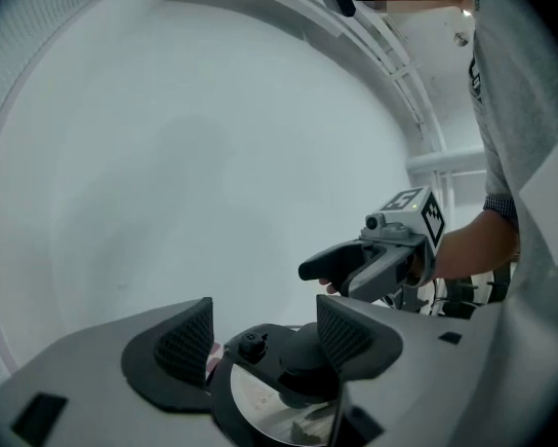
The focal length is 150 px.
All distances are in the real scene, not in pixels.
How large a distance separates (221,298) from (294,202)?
490mm

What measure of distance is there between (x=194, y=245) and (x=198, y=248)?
17mm

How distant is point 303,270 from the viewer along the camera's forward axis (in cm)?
19.8

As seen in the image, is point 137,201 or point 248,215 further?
point 248,215

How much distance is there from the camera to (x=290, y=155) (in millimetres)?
670

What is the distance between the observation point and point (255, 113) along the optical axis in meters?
0.574

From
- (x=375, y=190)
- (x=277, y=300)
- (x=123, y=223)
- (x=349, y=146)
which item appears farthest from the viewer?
(x=375, y=190)

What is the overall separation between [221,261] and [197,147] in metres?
0.406

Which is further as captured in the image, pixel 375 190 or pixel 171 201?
pixel 375 190

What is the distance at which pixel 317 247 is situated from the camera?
0.754 meters

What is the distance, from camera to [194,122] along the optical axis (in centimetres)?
44.2

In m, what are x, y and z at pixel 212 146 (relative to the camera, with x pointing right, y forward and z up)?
(-0.230, 0.483, 0.275)

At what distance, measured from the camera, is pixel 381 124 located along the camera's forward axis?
48.26 inches

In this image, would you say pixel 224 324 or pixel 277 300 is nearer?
pixel 224 324

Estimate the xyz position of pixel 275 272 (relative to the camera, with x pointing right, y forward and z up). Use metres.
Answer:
(-0.013, 0.622, -0.204)

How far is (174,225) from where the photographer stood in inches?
16.61

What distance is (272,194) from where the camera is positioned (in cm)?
61.7

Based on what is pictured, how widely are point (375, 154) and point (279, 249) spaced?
116.2cm

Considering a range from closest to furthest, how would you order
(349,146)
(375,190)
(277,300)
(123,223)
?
(123,223) < (277,300) < (349,146) < (375,190)

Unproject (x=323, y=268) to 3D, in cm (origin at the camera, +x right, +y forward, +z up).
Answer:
(6.2, 20.7, -6.2)

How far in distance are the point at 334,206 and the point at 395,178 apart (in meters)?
0.932

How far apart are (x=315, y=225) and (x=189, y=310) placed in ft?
2.361

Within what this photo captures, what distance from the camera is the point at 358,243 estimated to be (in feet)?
0.697
